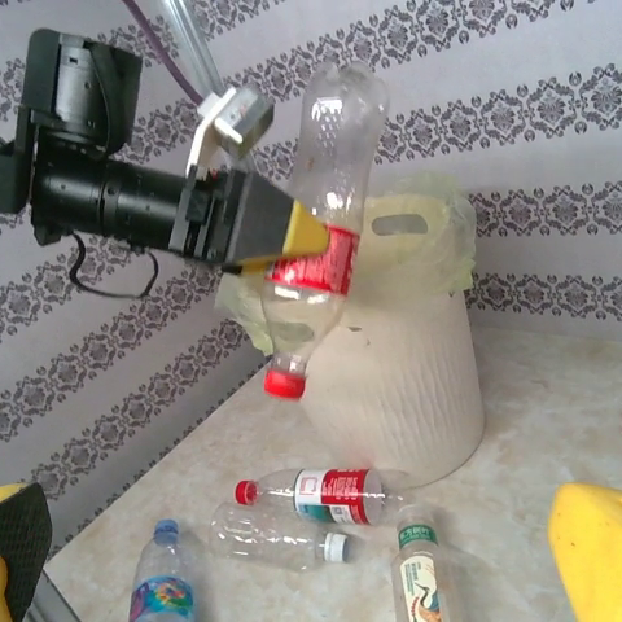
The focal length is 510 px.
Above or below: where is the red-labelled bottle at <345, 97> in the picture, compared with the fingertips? Above.
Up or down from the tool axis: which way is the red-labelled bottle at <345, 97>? Up.
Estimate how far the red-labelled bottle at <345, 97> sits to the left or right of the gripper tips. Right: 3.5 centimetres.
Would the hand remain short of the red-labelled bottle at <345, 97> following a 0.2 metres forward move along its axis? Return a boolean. True
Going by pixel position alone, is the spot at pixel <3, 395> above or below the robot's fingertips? Above.
